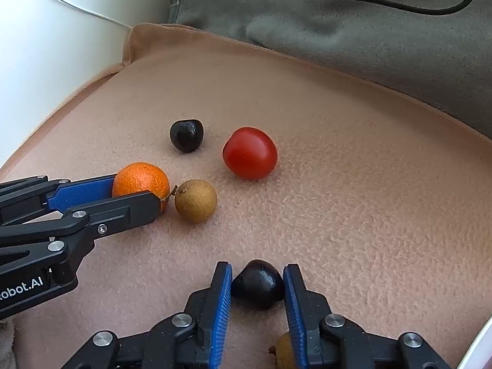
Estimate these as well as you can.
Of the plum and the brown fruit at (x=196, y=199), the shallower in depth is the brown fruit.
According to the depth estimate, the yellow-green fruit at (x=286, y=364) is 94 millimeters from the camera.
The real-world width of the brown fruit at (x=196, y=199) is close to 25 millimeters.
